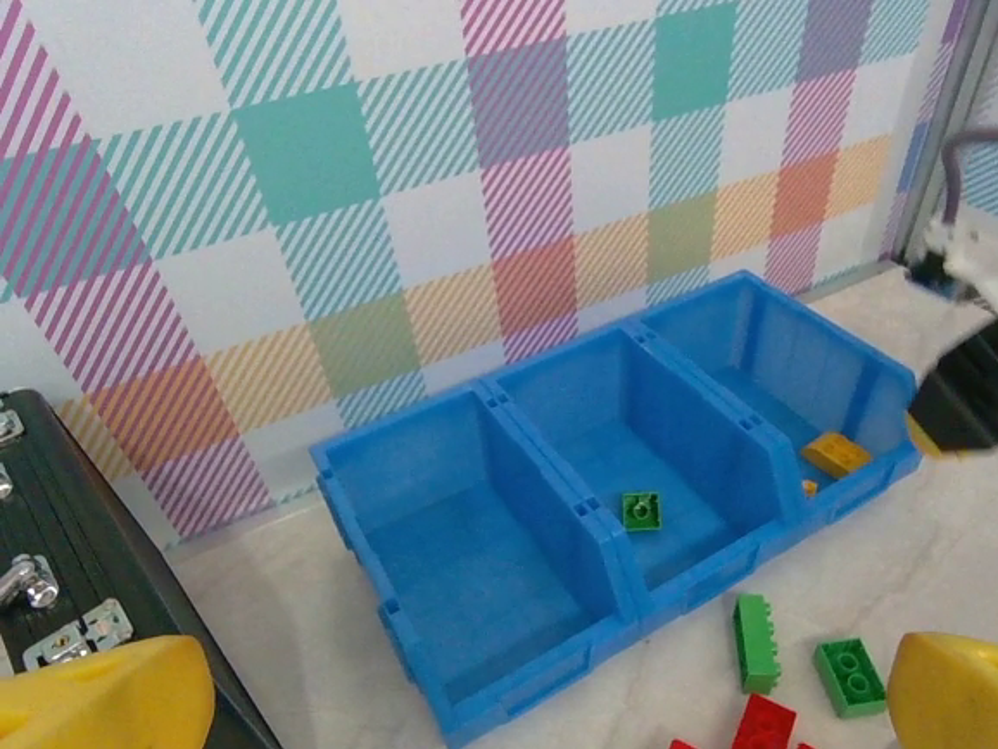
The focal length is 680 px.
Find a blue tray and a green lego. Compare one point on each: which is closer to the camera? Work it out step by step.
Blue tray: pixel (473, 501), depth: about 62.9 cm
Green lego: pixel (850, 677), depth: about 46.6 cm
Depths: 46.6 < 62.9
Closer to the camera: green lego
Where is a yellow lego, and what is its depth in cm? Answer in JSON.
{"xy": [831, 453], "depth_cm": 62.3}
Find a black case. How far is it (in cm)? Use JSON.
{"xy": [63, 516], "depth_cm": 35.7}
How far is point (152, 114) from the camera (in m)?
0.437
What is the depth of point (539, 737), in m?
0.471
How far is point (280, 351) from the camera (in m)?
0.578
